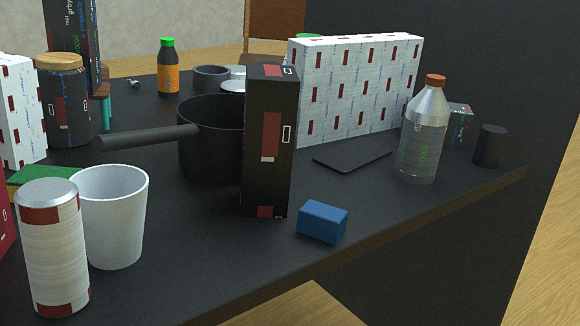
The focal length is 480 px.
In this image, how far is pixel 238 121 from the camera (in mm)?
866

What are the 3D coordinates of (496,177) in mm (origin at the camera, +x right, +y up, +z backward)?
(370, -26, -855)

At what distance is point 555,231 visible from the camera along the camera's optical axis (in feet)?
7.303

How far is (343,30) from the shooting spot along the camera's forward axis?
1.381m

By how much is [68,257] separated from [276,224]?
283 mm

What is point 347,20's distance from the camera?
1.360 meters

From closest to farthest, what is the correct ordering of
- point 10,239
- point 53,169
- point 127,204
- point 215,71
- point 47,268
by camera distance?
point 47,268 < point 127,204 < point 10,239 < point 53,169 < point 215,71

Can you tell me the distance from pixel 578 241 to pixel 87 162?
7.146ft

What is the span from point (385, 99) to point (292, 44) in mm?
248

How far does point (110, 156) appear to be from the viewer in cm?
79.4

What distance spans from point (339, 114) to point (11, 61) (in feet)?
1.800

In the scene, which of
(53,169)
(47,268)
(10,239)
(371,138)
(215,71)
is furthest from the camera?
(215,71)

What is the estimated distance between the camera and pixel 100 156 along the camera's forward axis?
0.791 meters

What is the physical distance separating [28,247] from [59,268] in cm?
3.4

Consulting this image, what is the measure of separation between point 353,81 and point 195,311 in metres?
0.555

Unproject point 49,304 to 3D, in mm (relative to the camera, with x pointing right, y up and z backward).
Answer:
(-231, -136, -459)

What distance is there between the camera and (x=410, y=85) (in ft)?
3.294

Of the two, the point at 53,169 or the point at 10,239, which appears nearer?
the point at 10,239

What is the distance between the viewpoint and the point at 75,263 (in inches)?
17.92

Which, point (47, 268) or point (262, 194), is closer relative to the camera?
point (47, 268)

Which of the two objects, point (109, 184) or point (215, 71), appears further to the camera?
point (215, 71)

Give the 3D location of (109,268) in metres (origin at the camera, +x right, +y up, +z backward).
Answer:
(-0.204, -0.119, -0.541)

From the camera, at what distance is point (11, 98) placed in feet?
2.247
